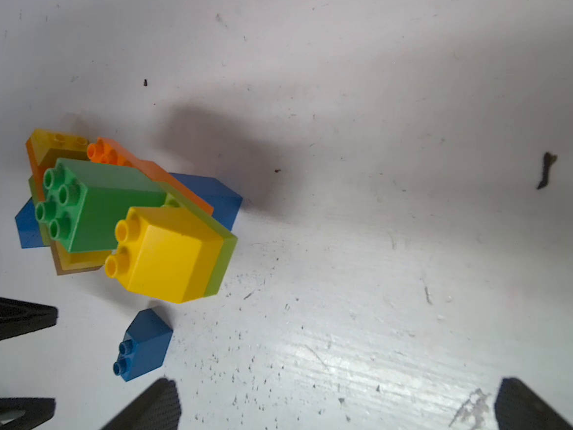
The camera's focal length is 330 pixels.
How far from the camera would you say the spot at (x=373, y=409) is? Around 18.5 cm
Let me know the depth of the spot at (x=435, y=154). Around 16.4 cm
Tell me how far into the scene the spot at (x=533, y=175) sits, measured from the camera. Around 14.0 cm
